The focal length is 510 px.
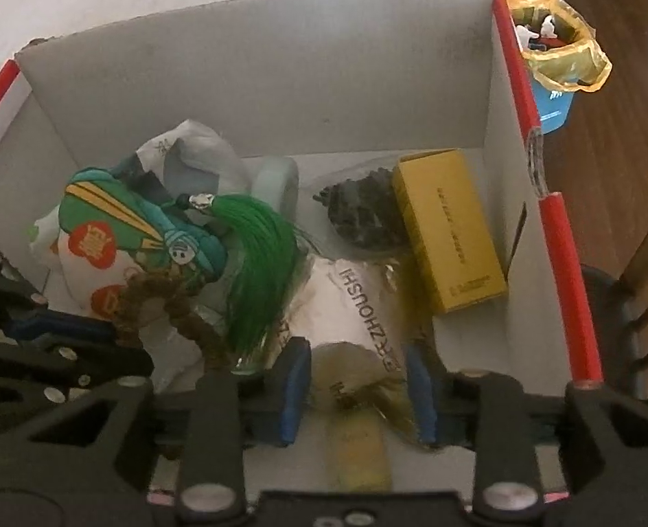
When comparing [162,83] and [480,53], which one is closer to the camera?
[480,53]

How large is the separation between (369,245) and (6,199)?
0.686 feet

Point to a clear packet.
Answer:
(366, 333)

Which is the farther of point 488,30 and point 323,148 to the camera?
point 323,148

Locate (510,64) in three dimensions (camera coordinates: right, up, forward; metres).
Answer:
(0.074, 0.079, 0.184)

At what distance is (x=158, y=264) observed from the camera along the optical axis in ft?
0.689

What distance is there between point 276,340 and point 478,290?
8.8 cm

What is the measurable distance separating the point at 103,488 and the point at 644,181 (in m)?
1.392

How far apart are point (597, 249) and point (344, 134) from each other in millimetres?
984

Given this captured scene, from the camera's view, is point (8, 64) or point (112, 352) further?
point (8, 64)

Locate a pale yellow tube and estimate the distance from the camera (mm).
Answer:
(355,457), 205 mm

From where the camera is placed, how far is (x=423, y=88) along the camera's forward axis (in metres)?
0.259

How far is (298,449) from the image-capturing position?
0.217m

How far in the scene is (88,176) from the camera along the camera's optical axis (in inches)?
8.40

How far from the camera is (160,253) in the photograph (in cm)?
21.1

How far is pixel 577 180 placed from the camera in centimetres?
116.6

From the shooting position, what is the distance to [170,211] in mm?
227

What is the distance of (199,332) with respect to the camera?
8.33 inches

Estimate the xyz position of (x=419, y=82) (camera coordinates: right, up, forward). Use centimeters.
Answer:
(5.0, 9.5, 25.6)
